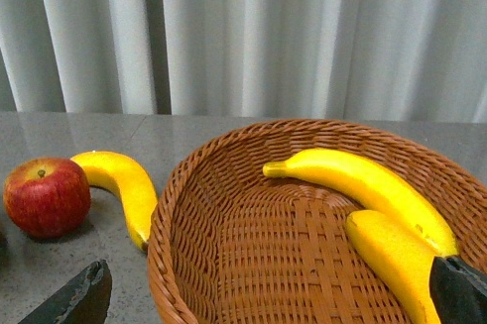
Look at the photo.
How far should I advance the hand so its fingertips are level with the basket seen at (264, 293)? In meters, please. It's 0.130 meters.
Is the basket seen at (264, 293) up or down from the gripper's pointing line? Move the gripper down.
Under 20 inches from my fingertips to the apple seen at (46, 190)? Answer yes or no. Yes.
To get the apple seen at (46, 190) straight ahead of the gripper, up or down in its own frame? Move the gripper down.
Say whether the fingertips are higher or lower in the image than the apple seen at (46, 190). In the image, the fingertips appear lower than the apple seen at (46, 190).
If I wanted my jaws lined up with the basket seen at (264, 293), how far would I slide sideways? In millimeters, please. Maybe 18 millimeters right.
